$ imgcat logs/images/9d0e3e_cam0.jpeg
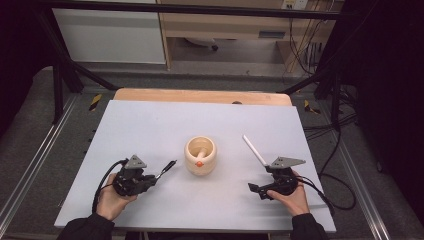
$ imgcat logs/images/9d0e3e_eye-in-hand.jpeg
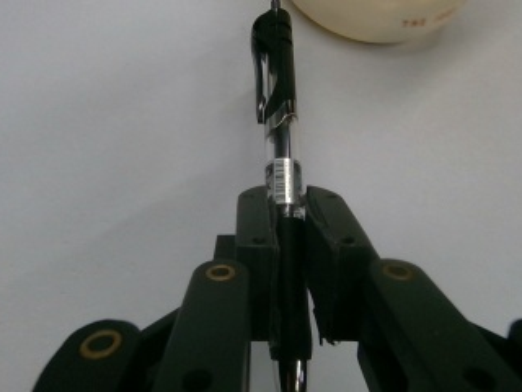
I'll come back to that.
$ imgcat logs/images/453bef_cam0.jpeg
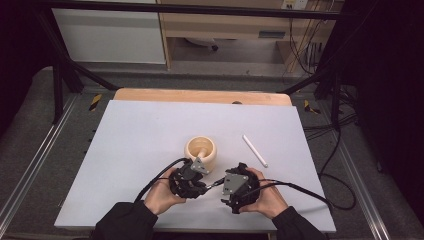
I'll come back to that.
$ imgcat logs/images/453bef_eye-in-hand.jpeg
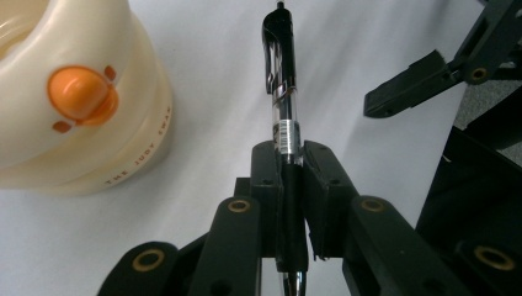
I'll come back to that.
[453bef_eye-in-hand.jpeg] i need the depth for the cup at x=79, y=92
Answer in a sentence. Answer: From where the picture was taken, the cup at x=79, y=92 is about 3.1 inches away.
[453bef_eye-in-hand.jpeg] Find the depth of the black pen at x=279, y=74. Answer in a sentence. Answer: The z-distance from the camera to the black pen at x=279, y=74 is 4.2 inches.
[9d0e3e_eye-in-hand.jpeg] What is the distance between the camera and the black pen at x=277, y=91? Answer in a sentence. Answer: Relative to the camera, the black pen at x=277, y=91 sits at a depth of 4.2 inches.
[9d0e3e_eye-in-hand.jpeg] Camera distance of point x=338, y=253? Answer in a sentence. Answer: Looking through the camera, point x=338, y=253 is about 2.9 inches away.
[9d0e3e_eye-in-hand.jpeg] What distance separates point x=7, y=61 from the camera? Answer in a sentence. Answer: The image puts point x=7, y=61 at a depth of 6.1 inches.
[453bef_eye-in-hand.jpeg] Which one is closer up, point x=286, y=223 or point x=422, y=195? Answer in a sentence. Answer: Of point x=286, y=223 and point x=422, y=195, the camera is closer to point x=286, y=223.
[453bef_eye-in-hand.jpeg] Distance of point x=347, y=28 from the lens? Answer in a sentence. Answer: Point x=347, y=28 sits 8.0 inches from the camera.
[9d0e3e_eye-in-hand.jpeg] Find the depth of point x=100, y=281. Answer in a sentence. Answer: The distance from the camera to point x=100, y=281 is 5.0 inches.
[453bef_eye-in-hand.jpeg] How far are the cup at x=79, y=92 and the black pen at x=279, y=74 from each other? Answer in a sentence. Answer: The distance separating the cup at x=79, y=92 and the black pen at x=279, y=74 is roughly 2.7 inches.
